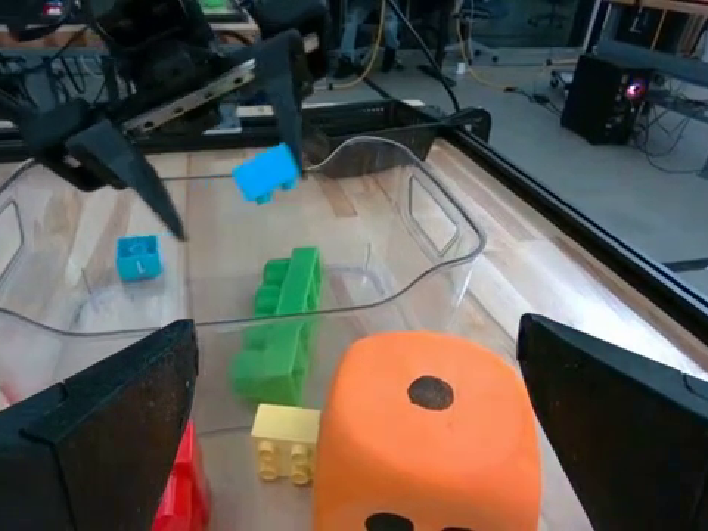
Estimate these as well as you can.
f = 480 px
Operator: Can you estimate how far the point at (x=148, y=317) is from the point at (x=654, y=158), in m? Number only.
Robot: 3.367
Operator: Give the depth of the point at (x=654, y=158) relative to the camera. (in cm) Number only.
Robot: 299.4
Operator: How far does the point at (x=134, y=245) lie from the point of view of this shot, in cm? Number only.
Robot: 37.2
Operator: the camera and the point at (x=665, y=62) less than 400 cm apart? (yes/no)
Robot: yes
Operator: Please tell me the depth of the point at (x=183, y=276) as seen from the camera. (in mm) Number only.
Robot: 379
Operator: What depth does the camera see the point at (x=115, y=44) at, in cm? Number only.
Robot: 24.8
